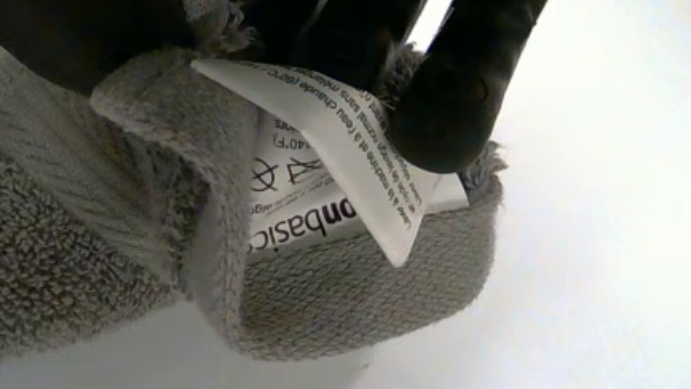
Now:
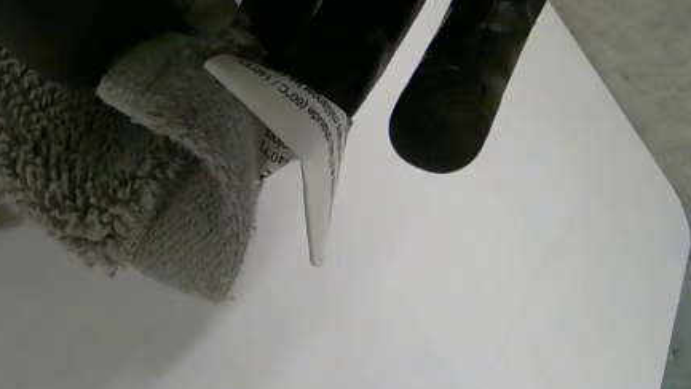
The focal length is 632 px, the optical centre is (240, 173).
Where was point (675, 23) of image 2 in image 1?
out of view
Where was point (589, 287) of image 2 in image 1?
out of view
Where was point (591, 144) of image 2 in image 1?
out of view
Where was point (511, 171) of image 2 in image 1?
out of view
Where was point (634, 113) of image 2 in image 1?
out of view
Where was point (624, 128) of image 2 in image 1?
out of view
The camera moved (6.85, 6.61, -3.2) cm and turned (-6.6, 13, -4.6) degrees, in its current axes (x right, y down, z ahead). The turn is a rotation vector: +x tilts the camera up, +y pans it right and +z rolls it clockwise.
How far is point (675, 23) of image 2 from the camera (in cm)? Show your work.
In image 1: out of view, so can't triangulate
Depth: about 55.7 cm
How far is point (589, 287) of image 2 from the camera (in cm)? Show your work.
In image 1: out of view, so can't triangulate
Depth: about 41.3 cm
